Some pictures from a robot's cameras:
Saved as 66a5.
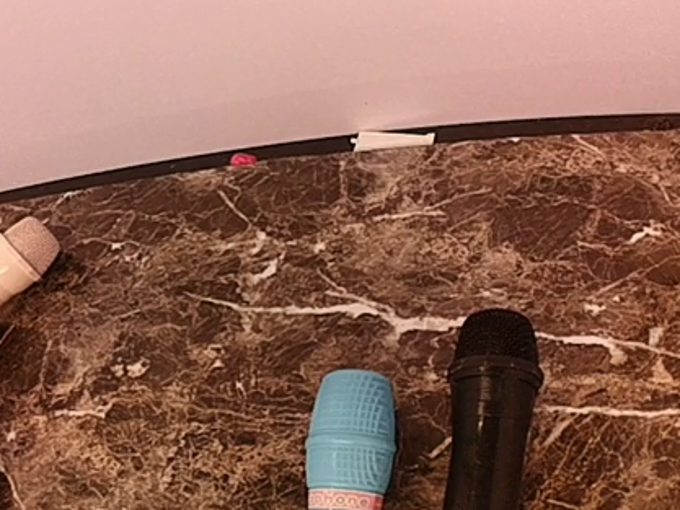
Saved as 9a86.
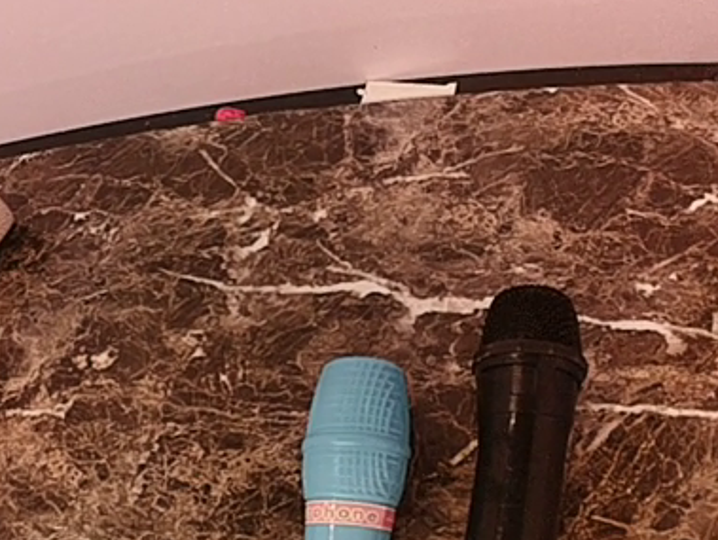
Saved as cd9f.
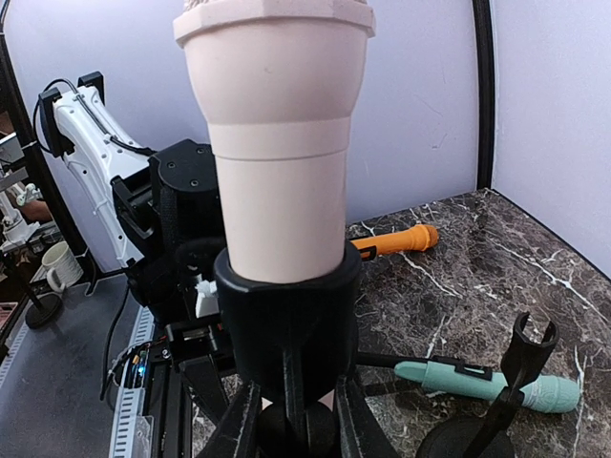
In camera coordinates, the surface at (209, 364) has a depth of 187 millimetres.
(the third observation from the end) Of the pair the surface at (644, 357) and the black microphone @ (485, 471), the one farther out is the surface at (644, 357).
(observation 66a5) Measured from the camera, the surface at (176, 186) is 427 millimetres away.
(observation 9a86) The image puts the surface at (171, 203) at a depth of 384 millimetres.
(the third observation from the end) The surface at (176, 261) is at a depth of 385 millimetres.
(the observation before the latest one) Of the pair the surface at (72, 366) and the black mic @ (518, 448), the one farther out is the surface at (72, 366).
